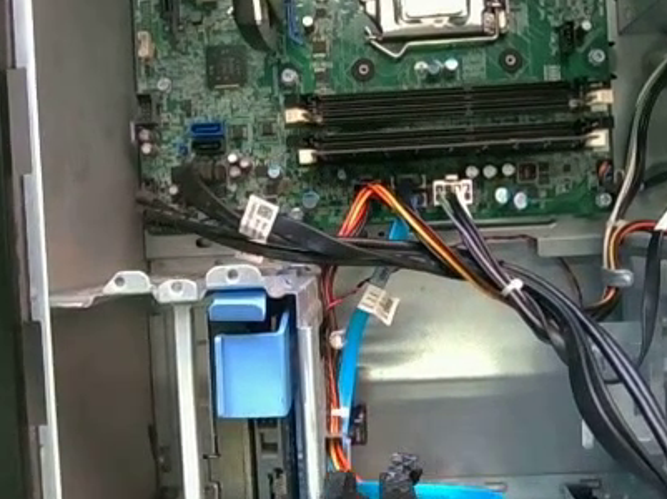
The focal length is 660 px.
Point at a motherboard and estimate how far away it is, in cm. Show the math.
Pixel: (368, 7)
Endpoints: (135, 32), (606, 26)
Size in pixels = √((606 - 135)² + (32 - 26)²) = 471 px
Real size ≈ 24.4 cm
Distance = focal length × real size / size in pixels = 660 × 24.4 / 471 = 34.2 cm
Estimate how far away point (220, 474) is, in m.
0.21
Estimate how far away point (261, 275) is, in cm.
20.5
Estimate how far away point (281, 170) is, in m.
0.34
